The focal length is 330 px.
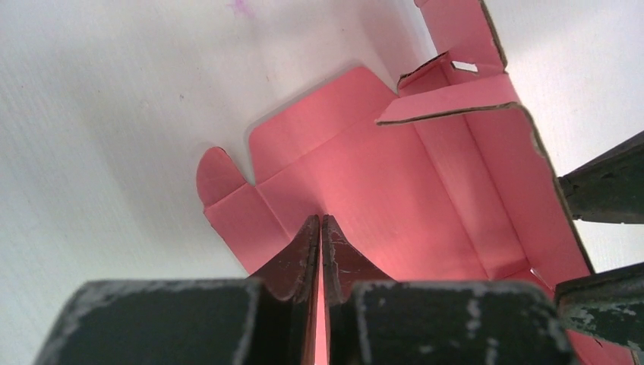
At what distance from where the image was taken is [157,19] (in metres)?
0.126

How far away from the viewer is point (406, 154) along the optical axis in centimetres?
15.9

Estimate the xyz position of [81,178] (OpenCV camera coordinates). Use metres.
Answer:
(-0.095, -0.002, 0.127)

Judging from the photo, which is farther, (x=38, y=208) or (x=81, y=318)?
(x=38, y=208)

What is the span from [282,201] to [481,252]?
4.27 inches

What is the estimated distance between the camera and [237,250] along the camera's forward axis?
0.146 m

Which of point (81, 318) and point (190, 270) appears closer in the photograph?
point (81, 318)

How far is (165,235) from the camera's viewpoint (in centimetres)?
13.8

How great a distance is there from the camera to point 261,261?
15.0 cm

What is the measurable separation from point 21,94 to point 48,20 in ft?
0.094

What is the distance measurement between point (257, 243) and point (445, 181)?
9.7 centimetres

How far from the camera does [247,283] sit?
3.4cm

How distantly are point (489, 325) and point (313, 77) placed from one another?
13.1 cm

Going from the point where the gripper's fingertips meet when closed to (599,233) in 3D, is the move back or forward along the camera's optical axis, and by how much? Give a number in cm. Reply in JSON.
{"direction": "forward", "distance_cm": 5.2}

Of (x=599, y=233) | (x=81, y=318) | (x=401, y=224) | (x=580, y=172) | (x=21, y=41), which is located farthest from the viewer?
(x=599, y=233)

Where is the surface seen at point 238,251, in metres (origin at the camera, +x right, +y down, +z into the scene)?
(-0.038, 0.030, 0.147)

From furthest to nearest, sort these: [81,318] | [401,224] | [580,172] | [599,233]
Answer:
[599,233]
[401,224]
[580,172]
[81,318]

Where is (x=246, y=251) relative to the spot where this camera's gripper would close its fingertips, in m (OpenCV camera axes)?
(-0.033, 0.013, -0.002)

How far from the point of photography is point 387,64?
153mm

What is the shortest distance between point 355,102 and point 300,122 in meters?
0.028

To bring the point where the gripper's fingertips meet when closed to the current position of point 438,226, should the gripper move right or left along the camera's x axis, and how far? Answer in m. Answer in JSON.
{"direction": "right", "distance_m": 0.061}

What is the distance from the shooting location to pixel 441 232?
16.8 cm

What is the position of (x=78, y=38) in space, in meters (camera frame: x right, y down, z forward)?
(-0.092, -0.054, 0.121)

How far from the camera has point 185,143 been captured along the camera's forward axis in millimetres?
135

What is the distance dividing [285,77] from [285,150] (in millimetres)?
32

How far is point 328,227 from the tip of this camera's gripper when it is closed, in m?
0.025

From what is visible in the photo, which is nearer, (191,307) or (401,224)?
(191,307)
